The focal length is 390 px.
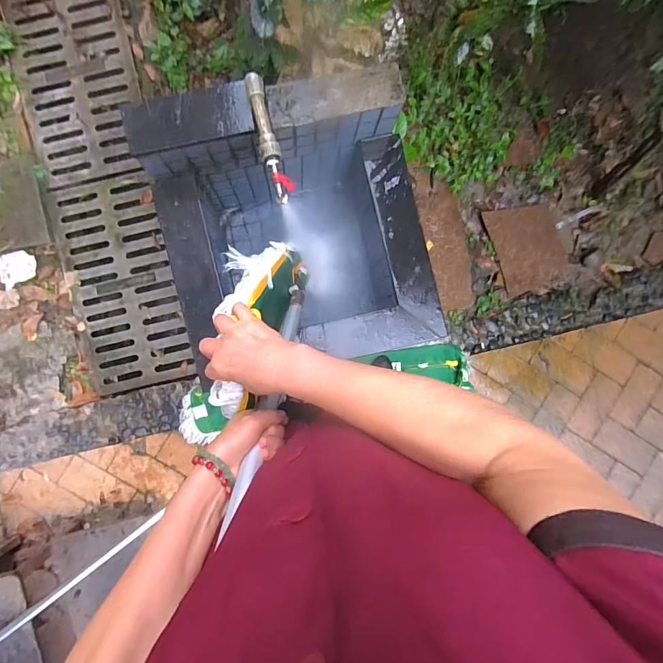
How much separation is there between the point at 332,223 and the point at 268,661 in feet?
3.773

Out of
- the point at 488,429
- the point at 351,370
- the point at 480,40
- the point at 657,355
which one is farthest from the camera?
the point at 657,355

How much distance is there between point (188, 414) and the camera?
1211mm

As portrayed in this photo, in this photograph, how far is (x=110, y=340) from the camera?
4.171 feet

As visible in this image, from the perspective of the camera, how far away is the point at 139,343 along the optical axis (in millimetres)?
1236

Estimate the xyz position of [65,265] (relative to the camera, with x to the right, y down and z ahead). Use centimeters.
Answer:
(-84.4, -20.5, 122.5)

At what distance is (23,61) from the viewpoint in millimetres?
1232

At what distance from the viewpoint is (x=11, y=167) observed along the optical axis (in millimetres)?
1220

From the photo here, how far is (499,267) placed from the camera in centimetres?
138.1

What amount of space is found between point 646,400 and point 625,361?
5.98 inches

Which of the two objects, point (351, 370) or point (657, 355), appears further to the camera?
point (657, 355)

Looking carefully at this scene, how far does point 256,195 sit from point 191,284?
346mm

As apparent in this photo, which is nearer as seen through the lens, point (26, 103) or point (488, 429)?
point (488, 429)

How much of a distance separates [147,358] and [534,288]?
4.415 ft

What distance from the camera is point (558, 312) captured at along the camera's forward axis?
137.0cm

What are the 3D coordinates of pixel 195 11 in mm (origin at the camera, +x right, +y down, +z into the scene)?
(-415, -969, 1214)

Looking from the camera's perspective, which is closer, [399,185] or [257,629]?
[257,629]

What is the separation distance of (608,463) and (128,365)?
166.8 cm

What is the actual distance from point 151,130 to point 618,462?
5.607ft

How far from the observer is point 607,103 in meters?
1.433

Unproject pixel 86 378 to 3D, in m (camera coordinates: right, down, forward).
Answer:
(-0.789, 0.153, 1.234)

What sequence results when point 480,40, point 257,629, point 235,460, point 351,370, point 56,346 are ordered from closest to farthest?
point 257,629 < point 351,370 < point 235,460 < point 480,40 < point 56,346

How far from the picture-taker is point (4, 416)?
118.7cm
